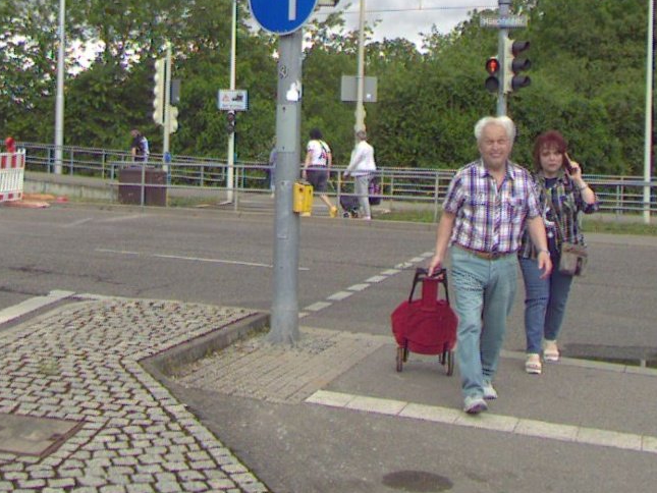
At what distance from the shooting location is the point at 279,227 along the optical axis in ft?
51.6

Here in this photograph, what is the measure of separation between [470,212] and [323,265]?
573cm

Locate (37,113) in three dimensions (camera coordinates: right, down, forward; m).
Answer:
(-11.75, -5.08, 39.09)

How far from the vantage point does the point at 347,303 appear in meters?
9.13

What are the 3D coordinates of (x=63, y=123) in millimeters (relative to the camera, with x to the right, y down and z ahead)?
(-10572, -4623, 38855)

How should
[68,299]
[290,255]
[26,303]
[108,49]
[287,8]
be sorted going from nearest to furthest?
[287,8], [68,299], [26,303], [290,255], [108,49]

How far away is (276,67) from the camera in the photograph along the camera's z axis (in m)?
41.0

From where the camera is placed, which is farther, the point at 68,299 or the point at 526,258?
the point at 68,299

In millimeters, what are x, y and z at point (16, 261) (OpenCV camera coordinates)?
(-3423, 181, 10721)

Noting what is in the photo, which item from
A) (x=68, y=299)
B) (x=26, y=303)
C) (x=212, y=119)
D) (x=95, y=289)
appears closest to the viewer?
(x=68, y=299)

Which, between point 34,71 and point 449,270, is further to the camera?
point 34,71

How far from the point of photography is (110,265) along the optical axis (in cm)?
1076

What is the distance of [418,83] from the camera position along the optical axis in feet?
113

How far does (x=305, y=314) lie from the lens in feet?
27.8

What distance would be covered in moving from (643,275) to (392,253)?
2896 millimetres

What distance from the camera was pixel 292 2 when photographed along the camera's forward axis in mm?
7000

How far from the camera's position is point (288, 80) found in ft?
134

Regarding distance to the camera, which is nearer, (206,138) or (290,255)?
(290,255)

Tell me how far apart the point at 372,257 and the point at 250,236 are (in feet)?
7.29

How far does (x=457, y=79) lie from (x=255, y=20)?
27.7 metres

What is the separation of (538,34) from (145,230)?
4969 cm

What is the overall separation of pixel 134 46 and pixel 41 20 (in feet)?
31.6

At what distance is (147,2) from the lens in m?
36.9
